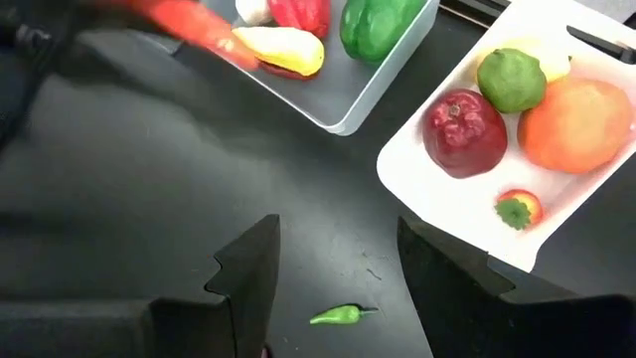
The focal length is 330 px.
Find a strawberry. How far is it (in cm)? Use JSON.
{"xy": [518, 207], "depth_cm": 27.3}
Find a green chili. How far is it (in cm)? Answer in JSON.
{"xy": [343, 314], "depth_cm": 32.9}
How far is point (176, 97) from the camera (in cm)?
45.9
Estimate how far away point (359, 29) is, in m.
0.31
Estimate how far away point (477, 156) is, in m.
0.26
